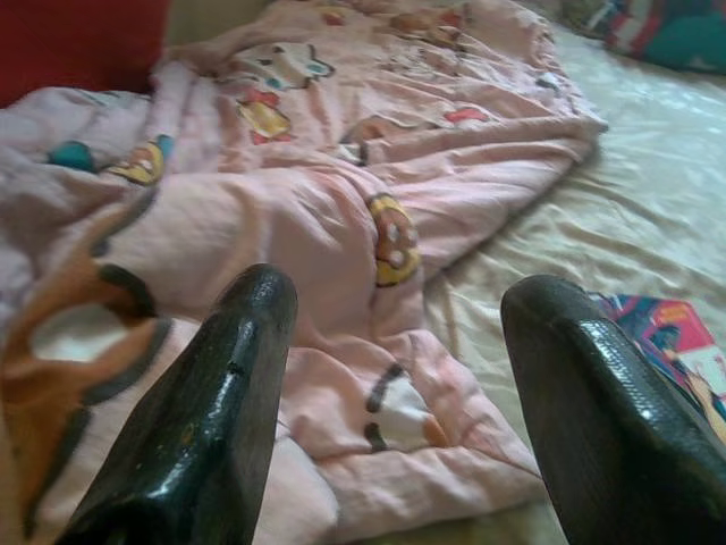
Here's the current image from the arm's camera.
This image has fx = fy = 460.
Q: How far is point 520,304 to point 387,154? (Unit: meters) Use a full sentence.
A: Measured in 3D, the distance from point 520,304 to point 387,154 is 0.467 meters.
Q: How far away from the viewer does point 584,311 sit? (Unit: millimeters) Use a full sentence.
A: In this image, the depth of point 584,311 is roughly 77 millimeters.
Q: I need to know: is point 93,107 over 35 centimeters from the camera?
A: Yes.
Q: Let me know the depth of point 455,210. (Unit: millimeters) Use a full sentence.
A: The camera is separated from point 455,210 by 441 millimeters.
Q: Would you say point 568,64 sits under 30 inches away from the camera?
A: No.
